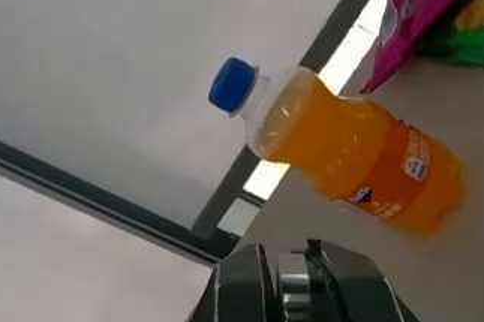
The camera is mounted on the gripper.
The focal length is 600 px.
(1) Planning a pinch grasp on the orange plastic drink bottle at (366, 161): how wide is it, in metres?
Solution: 0.054 metres or so.
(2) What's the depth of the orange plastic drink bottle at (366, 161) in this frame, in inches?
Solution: Roughly 12.9 inches from the viewpoint.
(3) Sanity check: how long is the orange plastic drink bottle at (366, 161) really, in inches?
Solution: It's about 6.4 inches long.
